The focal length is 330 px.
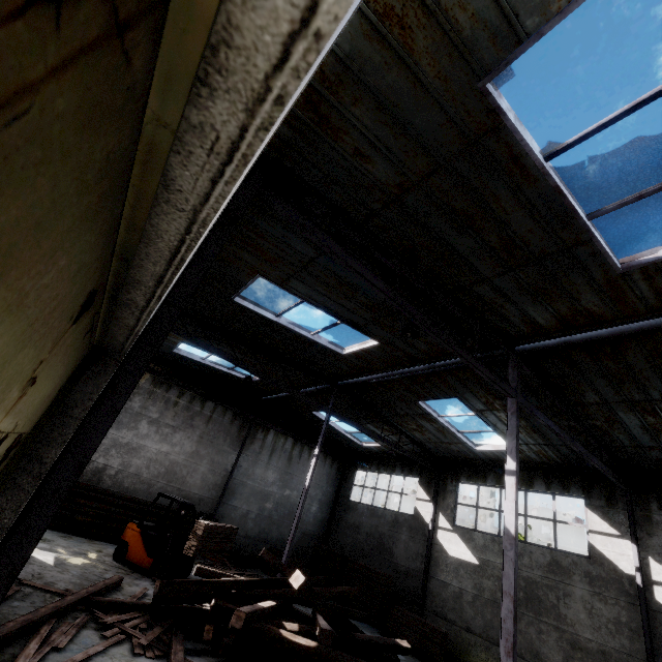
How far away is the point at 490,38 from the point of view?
353cm

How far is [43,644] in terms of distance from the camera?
5793 mm

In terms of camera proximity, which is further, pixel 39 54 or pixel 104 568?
pixel 104 568

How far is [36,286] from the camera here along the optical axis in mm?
733

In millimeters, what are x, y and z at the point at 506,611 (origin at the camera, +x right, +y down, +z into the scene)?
(3371, 5399, 6363)

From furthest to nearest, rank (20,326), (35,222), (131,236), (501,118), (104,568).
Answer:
1. (104,568)
2. (501,118)
3. (131,236)
4. (20,326)
5. (35,222)

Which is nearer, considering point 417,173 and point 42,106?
point 42,106

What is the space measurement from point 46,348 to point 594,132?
19.2 ft

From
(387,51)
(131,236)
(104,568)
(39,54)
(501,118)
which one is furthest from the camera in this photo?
(104,568)

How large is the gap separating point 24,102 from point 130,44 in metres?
0.21

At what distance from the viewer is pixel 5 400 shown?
1.10 meters

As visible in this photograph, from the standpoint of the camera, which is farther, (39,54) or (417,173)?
(417,173)

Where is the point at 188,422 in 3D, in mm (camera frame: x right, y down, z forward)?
(-7996, 5147, 18609)

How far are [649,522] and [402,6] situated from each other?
627 inches

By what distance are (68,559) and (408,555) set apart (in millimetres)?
14519

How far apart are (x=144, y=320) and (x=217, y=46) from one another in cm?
157

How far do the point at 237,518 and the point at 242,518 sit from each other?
0.31m

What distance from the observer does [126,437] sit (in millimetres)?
16734

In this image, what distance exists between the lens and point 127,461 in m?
16.5

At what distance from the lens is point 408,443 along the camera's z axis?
18234 mm

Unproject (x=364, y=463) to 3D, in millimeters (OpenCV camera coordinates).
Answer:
(2307, 9123, 22719)

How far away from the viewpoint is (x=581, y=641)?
10898mm

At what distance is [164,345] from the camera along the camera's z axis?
15.8 m
